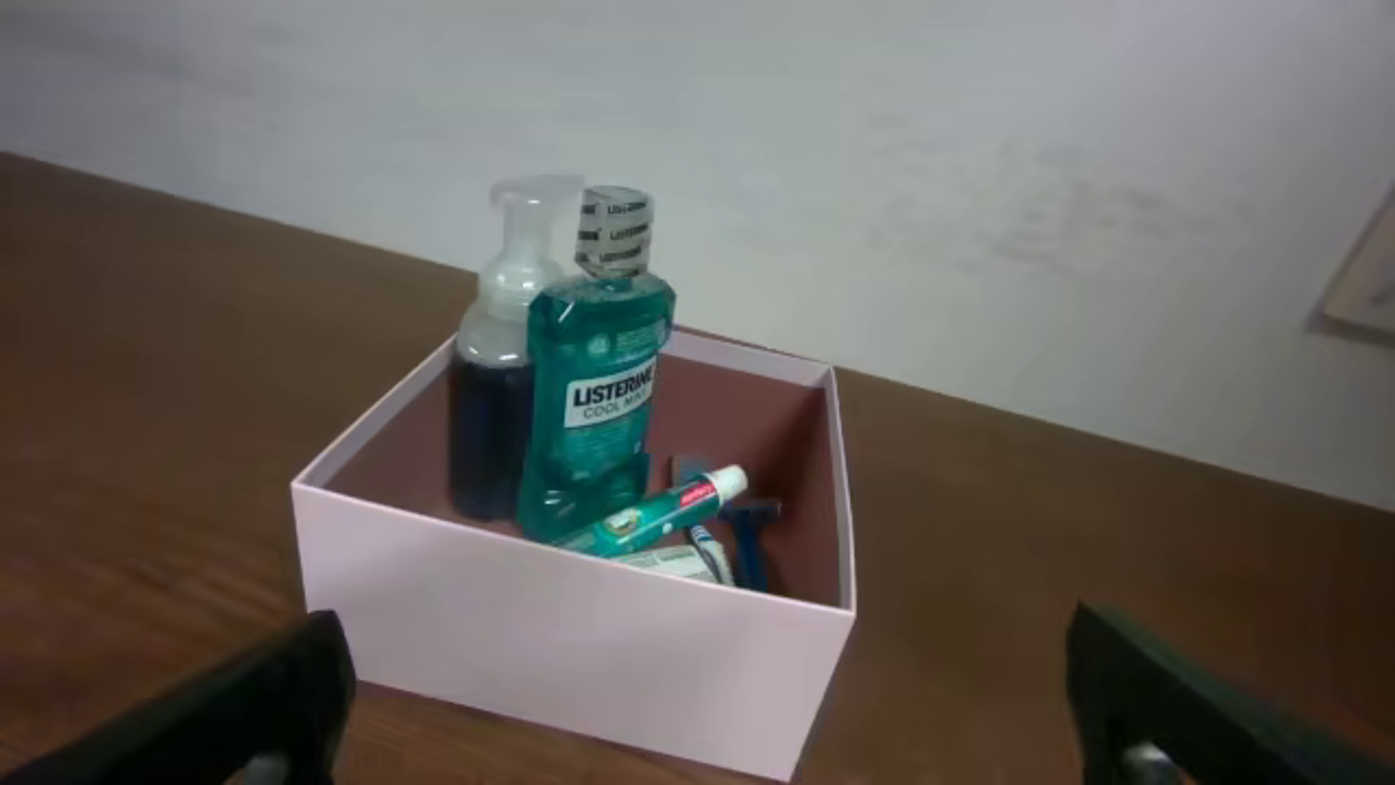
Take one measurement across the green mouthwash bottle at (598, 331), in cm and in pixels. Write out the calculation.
True size: about 17.0 cm
Opposite edges: (566, 533), (621, 189)
Apparent size = sqrt((621 - 566)^2 + (533 - 189)^2) = 348 px
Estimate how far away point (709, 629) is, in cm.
23.3
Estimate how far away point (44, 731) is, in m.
0.242
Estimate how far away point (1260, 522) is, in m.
0.515
